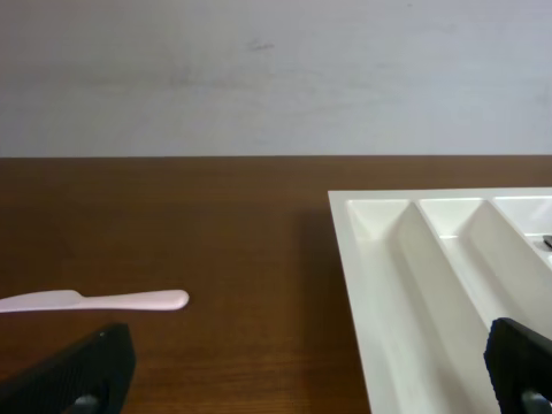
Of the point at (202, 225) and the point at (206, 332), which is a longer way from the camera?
point at (202, 225)
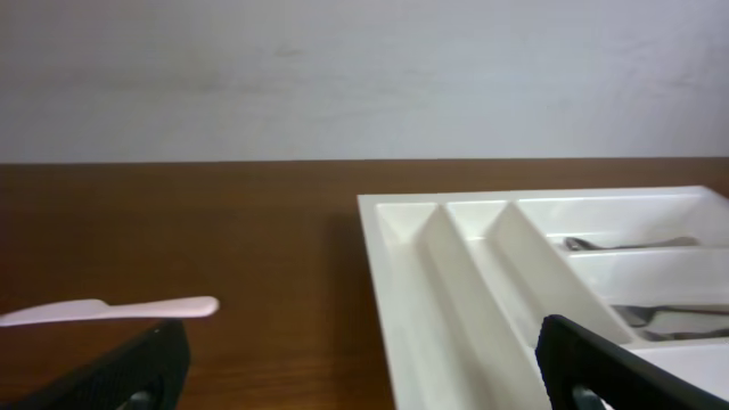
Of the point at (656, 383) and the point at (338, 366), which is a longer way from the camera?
point at (338, 366)
